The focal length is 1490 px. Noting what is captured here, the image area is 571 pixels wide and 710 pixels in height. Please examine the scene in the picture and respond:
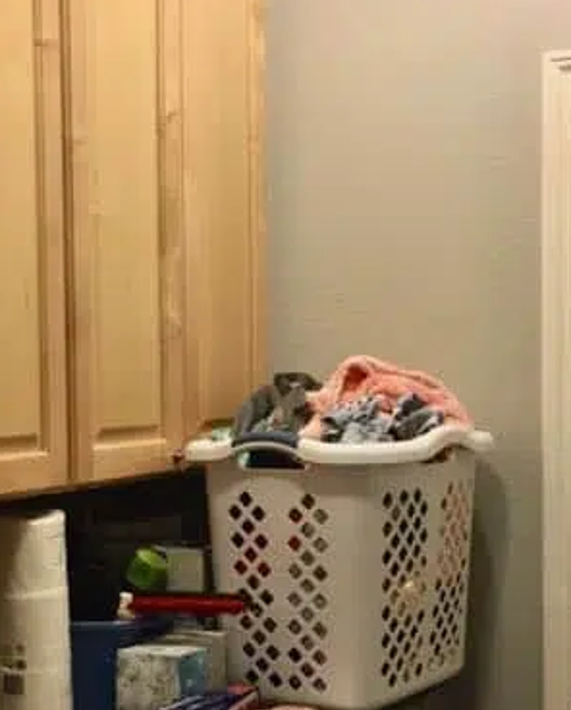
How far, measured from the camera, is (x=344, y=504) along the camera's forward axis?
2260mm

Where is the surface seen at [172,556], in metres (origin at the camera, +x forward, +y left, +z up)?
(2.44, 0.19, -0.33)

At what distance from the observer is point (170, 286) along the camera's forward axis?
2.46m

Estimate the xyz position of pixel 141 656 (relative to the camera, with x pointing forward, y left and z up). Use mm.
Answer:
(2155, 210, -442)

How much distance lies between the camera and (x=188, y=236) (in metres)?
2.52

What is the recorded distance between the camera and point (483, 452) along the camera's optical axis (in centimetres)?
264

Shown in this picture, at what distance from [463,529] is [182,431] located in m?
0.52

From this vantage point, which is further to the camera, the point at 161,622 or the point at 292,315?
the point at 292,315

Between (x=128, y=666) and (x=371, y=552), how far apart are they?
0.41 meters

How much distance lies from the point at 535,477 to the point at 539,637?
291mm

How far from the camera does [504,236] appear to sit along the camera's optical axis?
8.95 feet

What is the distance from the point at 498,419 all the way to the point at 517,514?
18 cm

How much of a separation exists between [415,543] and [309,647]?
249 mm

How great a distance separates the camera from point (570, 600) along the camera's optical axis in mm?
2649

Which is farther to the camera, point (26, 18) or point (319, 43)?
point (319, 43)

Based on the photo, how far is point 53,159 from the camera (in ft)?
7.02

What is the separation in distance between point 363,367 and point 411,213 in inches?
15.9

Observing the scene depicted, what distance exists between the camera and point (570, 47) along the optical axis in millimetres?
2674

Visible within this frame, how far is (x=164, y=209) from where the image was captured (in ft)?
8.04

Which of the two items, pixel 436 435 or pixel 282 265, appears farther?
pixel 282 265

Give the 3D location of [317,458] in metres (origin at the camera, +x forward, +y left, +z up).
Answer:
(2.24, -0.05, -0.15)
